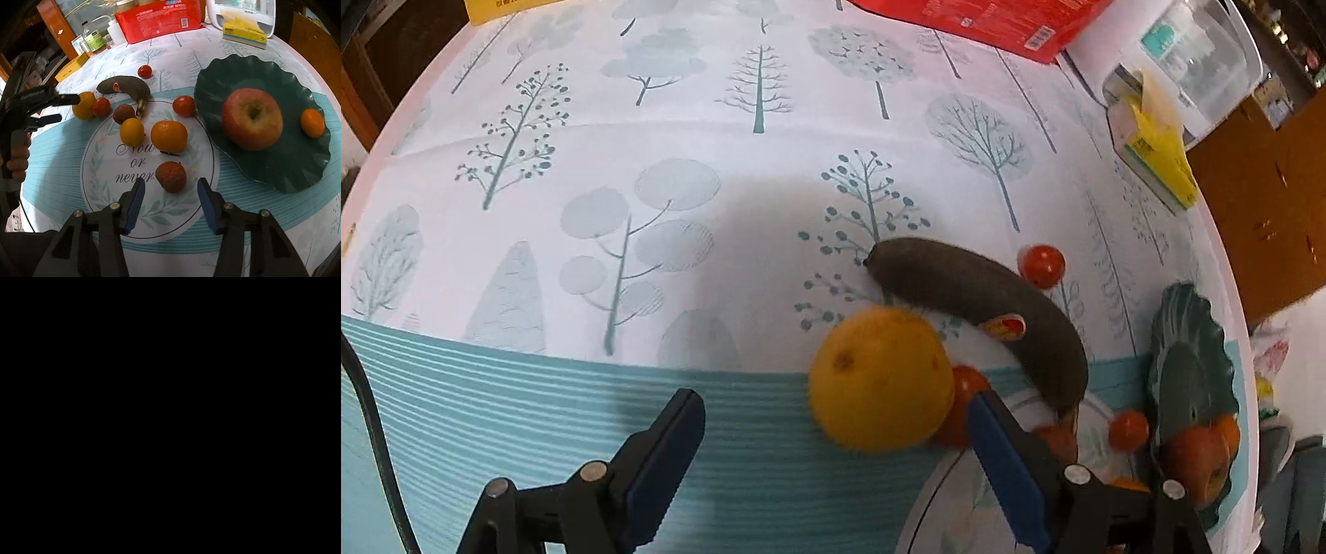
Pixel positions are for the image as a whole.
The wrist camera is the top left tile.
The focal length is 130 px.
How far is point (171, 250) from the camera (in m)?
0.11
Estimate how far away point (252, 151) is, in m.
0.12
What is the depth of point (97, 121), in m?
0.21
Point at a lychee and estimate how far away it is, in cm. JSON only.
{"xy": [170, 177], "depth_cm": 11.7}
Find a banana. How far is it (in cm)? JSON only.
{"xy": [124, 87], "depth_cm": 19.3}
